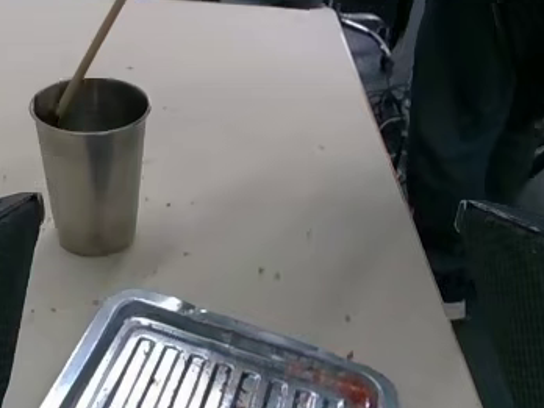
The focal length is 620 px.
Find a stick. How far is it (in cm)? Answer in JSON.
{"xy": [72, 88], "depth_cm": 32.7}
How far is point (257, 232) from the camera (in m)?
0.368
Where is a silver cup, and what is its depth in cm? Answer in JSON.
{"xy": [93, 155], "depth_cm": 30.2}
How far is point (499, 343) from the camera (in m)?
0.088
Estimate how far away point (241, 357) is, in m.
0.275
